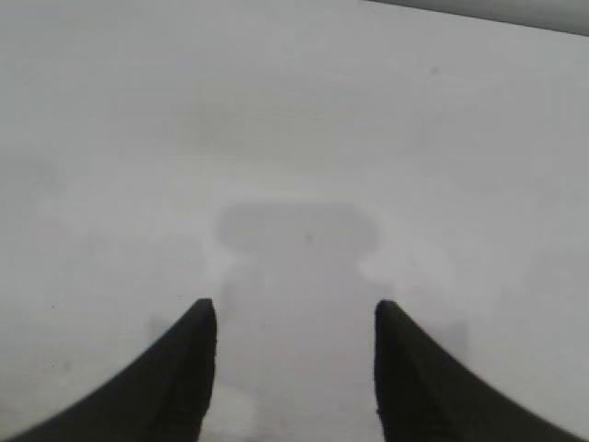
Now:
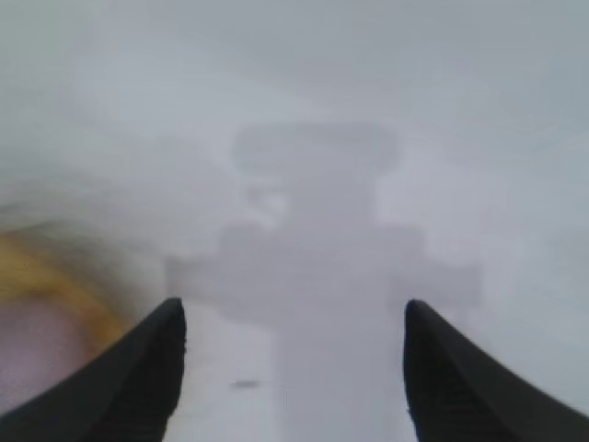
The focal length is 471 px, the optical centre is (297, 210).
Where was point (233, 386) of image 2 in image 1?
out of view
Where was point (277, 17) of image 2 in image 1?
[77, 204]
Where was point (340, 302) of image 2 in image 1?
out of view
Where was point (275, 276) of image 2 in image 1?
out of view
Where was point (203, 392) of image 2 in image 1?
out of view
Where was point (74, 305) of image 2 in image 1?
out of view
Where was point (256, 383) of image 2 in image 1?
out of view
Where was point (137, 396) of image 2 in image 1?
on the gripper
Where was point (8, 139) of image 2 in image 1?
out of view
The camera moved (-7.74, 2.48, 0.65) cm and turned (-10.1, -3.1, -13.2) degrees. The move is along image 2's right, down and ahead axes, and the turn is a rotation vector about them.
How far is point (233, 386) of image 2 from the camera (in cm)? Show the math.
Match in image 1: out of view, so can't triangulate
Depth ≈ 24.0 cm
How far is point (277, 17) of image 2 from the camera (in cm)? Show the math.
Match in image 1: (77, 204)
Lens distortion: small
With the camera's turn undone = (77, 204) rotated by (10.1, 3.1, 13.2) degrees = (118, 74)
Shift in x = 118 − 277 = -159 px
Pixels from centre = 118 − 297 = -179 px
Depth = (focal length × move right − pixels from centre × move ahead) ÷ shift = (471 × (-7.74) − (-179) × 0.65) ÷ (-159) = (-3645.54 − (-116.35)) ÷ (-159) = -3529.19 ÷ (-159) = 22.2 cm
